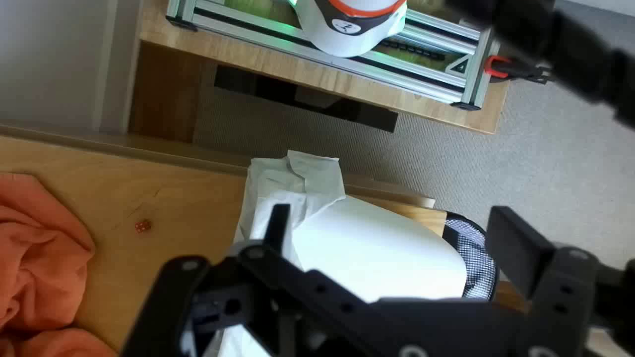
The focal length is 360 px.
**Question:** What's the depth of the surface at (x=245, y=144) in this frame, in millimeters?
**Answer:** The surface at (x=245, y=144) sits about 1299 millimeters away.

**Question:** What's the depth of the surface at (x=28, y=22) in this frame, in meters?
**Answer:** The depth is 0.817 meters.

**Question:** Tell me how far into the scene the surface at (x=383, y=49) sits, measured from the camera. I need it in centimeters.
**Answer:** It's about 57.0 centimeters away.

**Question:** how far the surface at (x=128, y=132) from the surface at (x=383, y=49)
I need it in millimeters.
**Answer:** Just about 1043 millimeters.

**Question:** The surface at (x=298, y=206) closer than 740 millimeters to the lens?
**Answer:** yes

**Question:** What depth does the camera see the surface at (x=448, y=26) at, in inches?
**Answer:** The surface at (x=448, y=26) sits about 22.1 inches away.

